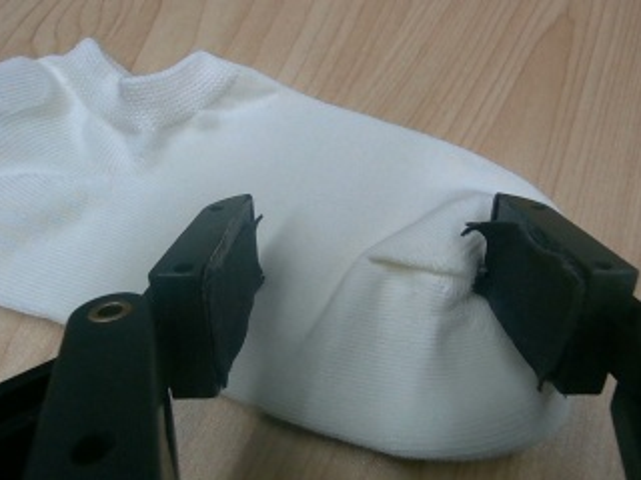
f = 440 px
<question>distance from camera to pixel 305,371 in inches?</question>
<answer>Pixel 305,371 sits about 3.7 inches away.</answer>
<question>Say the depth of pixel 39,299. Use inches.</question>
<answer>4.0 inches.</answer>
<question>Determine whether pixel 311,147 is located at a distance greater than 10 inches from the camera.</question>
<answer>No.</answer>
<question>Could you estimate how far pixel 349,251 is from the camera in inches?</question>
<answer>4.2 inches or so.</answer>
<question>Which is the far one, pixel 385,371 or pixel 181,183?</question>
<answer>pixel 181,183</answer>
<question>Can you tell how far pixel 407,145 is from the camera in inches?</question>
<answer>Maybe 4.6 inches.</answer>
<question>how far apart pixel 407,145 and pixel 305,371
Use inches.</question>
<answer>approx 2.5 inches</answer>
